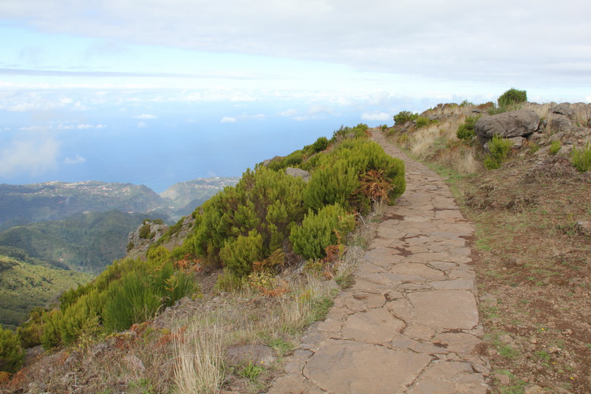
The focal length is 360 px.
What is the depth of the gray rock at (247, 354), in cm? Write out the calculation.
Edges: (226, 352), (274, 355)
Actual span ≈ 34.0 cm
Span in the image = √((274 - 226)² + (355 - 352)²) = 48 px
Depth = focal length × actual span / span in the image = 360 × 34.0 / 48 = 255.0 cm
